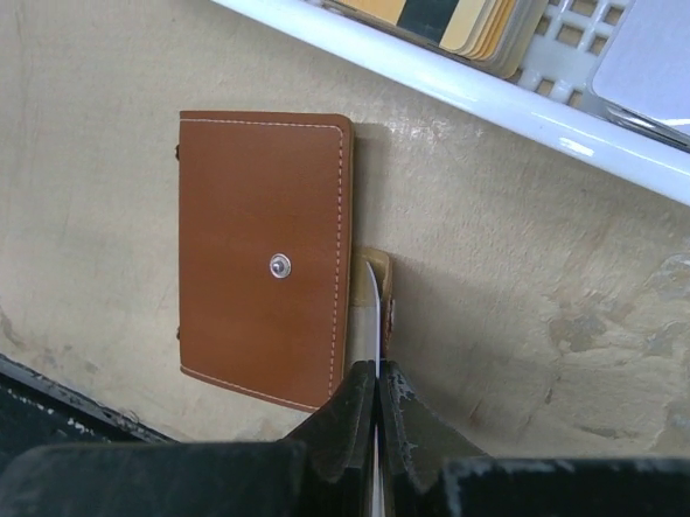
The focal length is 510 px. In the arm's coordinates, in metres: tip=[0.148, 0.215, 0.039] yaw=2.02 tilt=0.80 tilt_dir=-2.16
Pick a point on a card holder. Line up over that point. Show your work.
Card holder: at (264, 160)
Going straight down, the gripper lands at: (421, 351)
Offset right in the picture ≈ -0.050 m
Offset up in the picture ≈ 0.065 m
Picture right, in the arm's axes = (cos(yaw), sin(yaw)) = (cos(2.02), sin(2.02)) = (-0.434, 0.901)
Picture up, in the arm's axes = (-sin(yaw), cos(yaw)) = (-0.901, -0.434)
Move = offset right × picture right + offset up × picture up = -0.050 × (-0.434, 0.901) + 0.065 × (-0.901, -0.434) = (-0.037, -0.073) m
New position = tip + move = (0.148, 0.215) + (-0.037, -0.073) = (0.111, 0.142) m
Length of the move = √((-0.037)² + (-0.073)²) = 0.082 m
Lined up before moving (within 0.02 m)? 0.082 ≥ 0.02, so no
